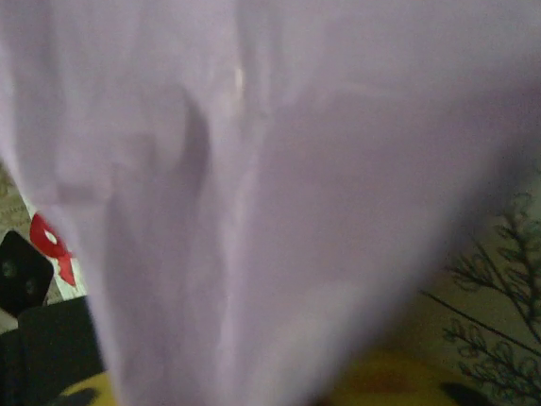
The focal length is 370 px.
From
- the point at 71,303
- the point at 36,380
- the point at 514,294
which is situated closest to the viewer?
the point at 514,294

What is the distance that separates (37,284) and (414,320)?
0.209 metres

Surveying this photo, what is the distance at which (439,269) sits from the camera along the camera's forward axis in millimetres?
67

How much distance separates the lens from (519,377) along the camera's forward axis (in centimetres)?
6.2

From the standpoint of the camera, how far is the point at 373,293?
0.075m

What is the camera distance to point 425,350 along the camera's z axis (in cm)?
7.4

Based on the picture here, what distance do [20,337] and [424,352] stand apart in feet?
0.496

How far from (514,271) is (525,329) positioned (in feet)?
0.033

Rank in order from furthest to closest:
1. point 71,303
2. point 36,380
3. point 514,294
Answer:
point 71,303
point 36,380
point 514,294

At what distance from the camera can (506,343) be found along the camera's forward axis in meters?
0.061

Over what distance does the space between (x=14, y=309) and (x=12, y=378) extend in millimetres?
64

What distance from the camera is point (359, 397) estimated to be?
0.196 feet

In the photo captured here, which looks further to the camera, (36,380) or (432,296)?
(36,380)

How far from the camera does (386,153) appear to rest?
6.5 centimetres

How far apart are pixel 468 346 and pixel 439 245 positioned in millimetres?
19

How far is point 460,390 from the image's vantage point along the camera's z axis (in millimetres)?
61

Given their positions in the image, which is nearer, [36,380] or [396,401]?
[396,401]

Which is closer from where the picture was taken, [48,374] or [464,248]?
[464,248]

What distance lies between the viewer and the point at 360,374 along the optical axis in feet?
0.227

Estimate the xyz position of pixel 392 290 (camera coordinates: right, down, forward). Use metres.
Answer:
(0.025, 0.018, 0.074)

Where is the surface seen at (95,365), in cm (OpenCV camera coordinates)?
(-6.2, 5.8, 12.8)

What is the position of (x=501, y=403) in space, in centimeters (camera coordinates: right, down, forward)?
(4.1, 3.6, 6.6)

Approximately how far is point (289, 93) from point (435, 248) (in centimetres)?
4.1
